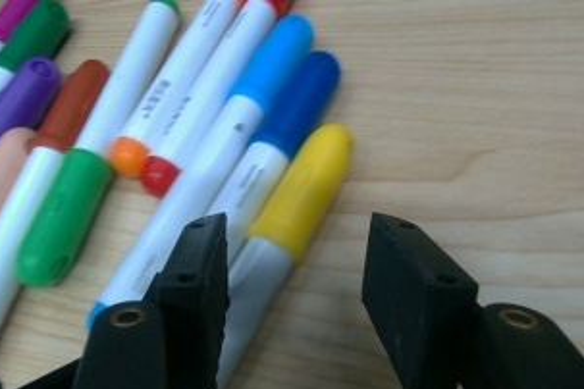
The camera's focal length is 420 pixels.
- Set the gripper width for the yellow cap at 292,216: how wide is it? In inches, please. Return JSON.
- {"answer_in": 0.6}
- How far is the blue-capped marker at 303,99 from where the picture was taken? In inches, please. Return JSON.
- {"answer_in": 5.6}
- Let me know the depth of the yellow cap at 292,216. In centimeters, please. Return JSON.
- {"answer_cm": 11.9}
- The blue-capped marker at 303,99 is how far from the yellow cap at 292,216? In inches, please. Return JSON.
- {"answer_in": 1.8}
